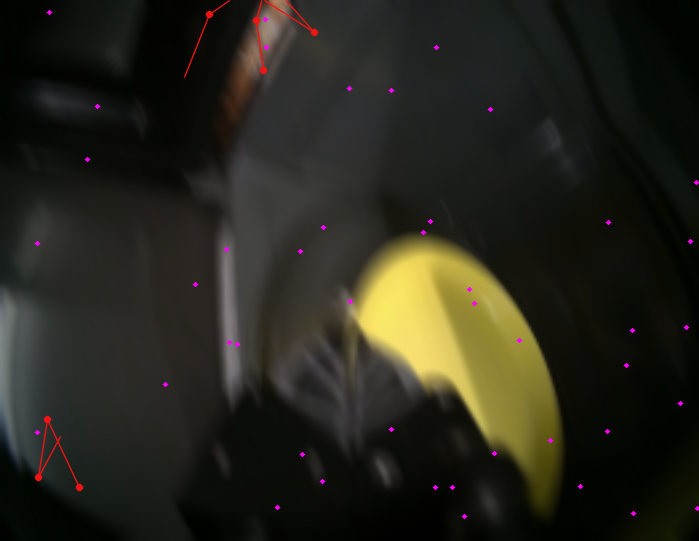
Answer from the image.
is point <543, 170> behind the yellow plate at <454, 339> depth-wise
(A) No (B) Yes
B
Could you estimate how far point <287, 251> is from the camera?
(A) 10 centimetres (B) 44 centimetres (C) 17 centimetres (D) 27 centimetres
C
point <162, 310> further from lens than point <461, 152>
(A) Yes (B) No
B
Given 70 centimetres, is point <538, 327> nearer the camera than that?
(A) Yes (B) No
A
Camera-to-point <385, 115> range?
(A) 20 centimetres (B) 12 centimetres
A
